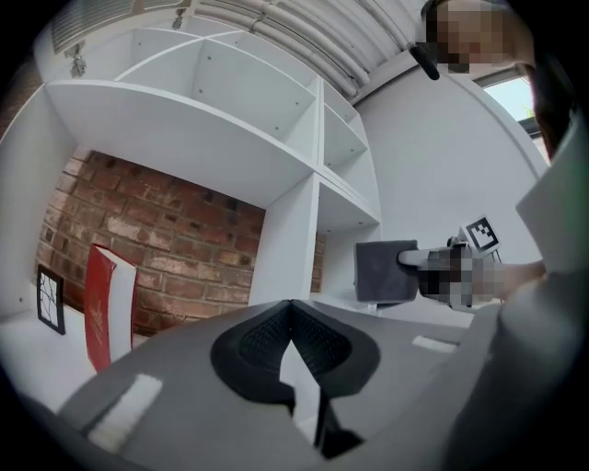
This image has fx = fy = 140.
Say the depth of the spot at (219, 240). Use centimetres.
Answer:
approx. 41.0 centimetres
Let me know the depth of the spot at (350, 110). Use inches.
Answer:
approx. 22.1 inches
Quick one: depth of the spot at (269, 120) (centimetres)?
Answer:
approx. 42.3 centimetres
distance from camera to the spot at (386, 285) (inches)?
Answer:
approx. 8.7 inches
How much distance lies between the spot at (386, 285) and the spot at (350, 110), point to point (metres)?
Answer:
approx. 0.836 metres
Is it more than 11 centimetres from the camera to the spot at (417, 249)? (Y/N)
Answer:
Y
